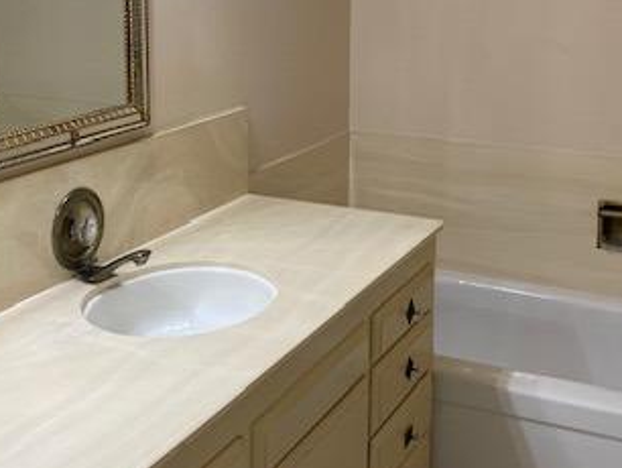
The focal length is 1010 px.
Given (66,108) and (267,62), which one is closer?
(66,108)

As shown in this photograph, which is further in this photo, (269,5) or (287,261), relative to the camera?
(269,5)

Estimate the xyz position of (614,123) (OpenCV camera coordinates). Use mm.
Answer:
(831, -306, 2791)

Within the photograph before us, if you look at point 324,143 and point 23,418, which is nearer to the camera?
point 23,418

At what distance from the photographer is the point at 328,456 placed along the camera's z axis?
1.82 meters

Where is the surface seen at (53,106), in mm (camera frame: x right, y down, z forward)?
(-459, -226, 1771)

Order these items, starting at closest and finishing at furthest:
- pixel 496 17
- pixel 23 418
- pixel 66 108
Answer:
pixel 23 418 → pixel 66 108 → pixel 496 17

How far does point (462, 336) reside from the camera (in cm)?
304

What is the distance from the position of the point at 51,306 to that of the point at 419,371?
0.88m

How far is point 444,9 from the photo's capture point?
291 centimetres

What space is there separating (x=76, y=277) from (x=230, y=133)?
24.2 inches

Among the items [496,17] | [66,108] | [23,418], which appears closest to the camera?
[23,418]

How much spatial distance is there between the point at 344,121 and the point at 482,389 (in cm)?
99

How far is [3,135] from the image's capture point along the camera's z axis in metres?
1.65

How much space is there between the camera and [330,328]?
1.71m

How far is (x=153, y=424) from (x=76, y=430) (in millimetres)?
98

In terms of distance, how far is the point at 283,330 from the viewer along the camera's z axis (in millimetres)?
1630

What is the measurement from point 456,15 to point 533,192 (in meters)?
0.56

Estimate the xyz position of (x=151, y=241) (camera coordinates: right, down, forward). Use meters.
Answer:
(-0.33, 0.01, 2.07)

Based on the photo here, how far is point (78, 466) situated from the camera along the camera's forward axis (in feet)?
4.00

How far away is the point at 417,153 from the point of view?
120 inches

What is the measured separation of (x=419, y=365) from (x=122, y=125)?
843mm

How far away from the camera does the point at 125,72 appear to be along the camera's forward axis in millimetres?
1952
